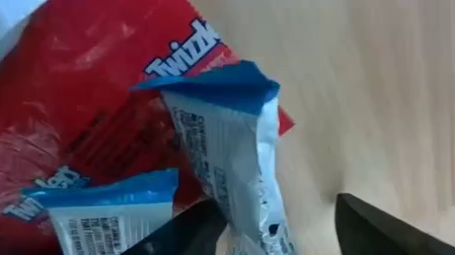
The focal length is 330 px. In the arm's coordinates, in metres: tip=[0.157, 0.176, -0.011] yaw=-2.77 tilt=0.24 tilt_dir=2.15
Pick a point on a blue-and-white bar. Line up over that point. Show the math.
Blue-and-white bar: pixel (234, 228)
Where the gripper would land: (285, 212)
Offset right in the picture ≈ -0.016 m
Offset up in the picture ≈ 0.012 m (measured parallel to the ground, though from here the point appears below the landing spot)
Picture right, in the arm's axes = (cos(yaw), sin(yaw)) = (cos(-2.77), sin(-2.77)) = (-0.932, -0.363)
Picture up, in the arm's axes = (-sin(yaw), cos(yaw)) = (0.363, -0.932)
Move = offset right × picture right + offset up × picture up = -0.016 × (-0.932, -0.363) + 0.012 × (0.363, -0.932) = (0.019, -0.005) m
Target = tip + move = (0.157, 0.176) + (0.019, -0.005) = (0.176, 0.171) m
Length of the move = √(0.019² + (-0.005)²) = 0.01965 m
Lined up already (within 0.02 m)? 0.01965 < 0.02, so yes
